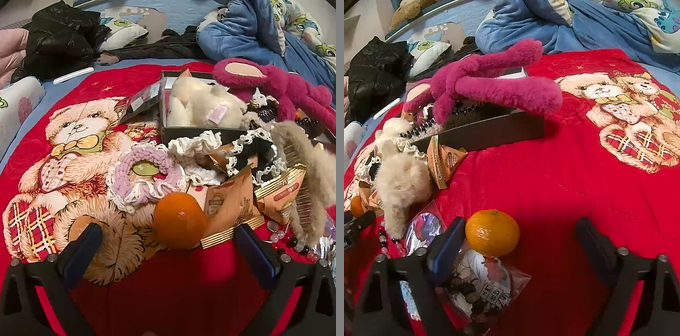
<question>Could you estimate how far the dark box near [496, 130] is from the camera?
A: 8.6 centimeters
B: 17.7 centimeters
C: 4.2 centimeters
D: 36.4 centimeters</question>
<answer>B</answer>
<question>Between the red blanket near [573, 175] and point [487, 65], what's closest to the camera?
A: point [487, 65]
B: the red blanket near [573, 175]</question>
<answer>B</answer>
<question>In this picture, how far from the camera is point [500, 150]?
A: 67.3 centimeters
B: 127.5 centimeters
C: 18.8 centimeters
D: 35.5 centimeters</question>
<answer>C</answer>
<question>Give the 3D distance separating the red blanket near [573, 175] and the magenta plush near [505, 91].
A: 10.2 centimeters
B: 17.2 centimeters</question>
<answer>A</answer>
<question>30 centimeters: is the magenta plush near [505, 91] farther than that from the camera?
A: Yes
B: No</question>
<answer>B</answer>
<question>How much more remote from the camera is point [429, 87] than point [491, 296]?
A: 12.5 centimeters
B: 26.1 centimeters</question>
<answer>A</answer>
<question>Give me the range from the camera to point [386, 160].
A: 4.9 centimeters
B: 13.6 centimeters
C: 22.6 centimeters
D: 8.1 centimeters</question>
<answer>B</answer>
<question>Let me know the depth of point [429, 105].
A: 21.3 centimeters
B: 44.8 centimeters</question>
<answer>A</answer>
